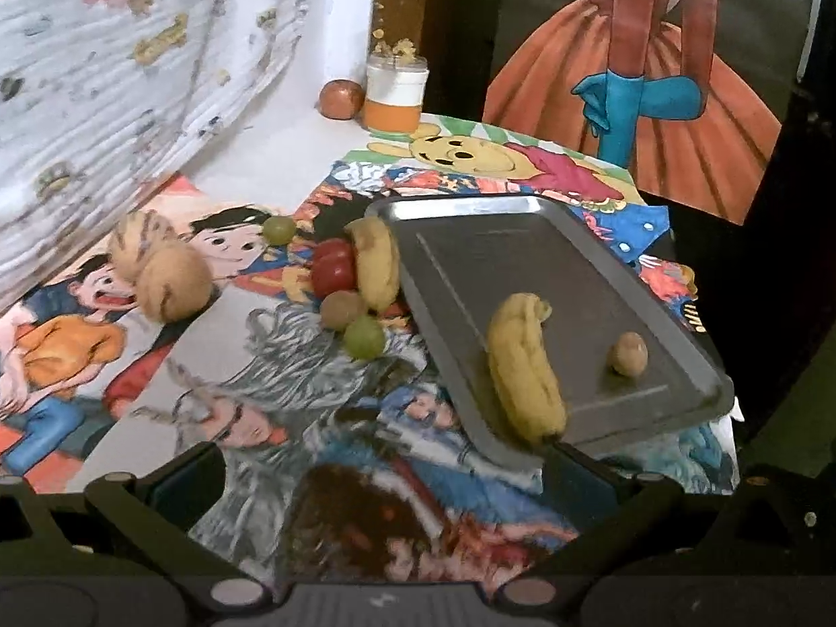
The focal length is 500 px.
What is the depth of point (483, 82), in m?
0.858
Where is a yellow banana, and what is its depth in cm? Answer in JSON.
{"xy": [523, 364], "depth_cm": 26.5}
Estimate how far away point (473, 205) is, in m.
0.469
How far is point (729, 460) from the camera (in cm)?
25.3
